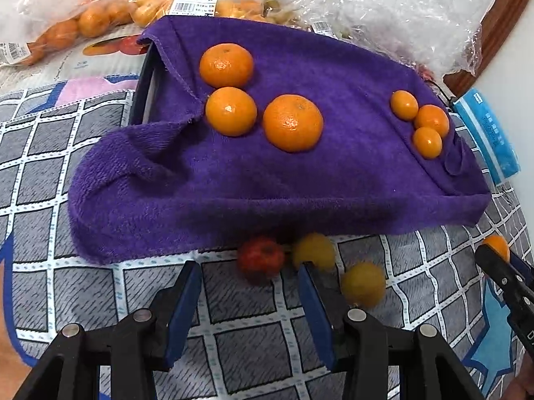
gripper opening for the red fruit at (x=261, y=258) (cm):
2.3
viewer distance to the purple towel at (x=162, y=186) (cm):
11.6
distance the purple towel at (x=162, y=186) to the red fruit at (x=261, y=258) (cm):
5.9
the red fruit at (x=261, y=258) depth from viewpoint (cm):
11.6
